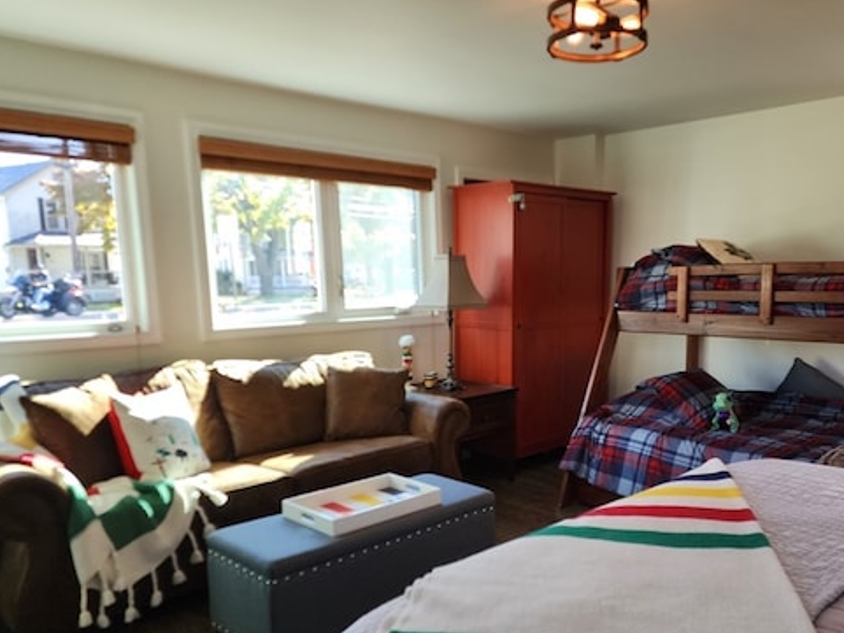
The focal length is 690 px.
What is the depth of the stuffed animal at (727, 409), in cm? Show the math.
Opposite edges: (723, 390), (731, 433)
Real size ≈ 22.9 cm
Size in pixels = √((731 - 723)² + (433 - 390)²) = 44 px
Distance = focal length × real size / size in pixels = 690 × 22.9 / 44 = 359.1 cm
